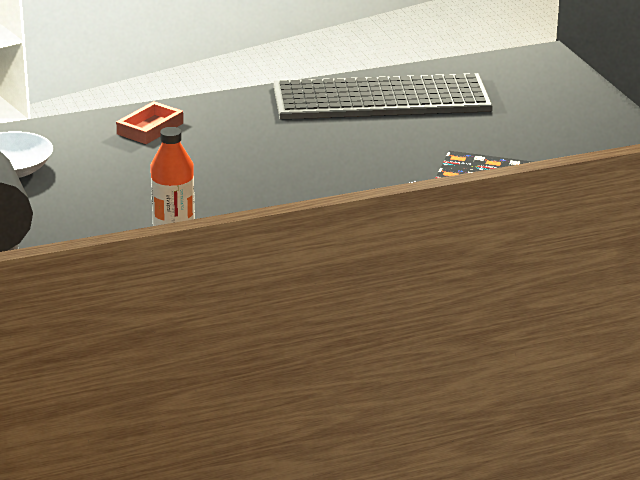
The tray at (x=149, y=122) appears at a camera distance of 310cm.
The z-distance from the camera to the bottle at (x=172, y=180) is 269cm.
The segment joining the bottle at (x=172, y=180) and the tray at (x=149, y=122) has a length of 44cm.
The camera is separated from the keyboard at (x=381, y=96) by 317cm.
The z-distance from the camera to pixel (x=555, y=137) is 307cm.
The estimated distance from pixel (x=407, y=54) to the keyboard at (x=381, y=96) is 242cm.
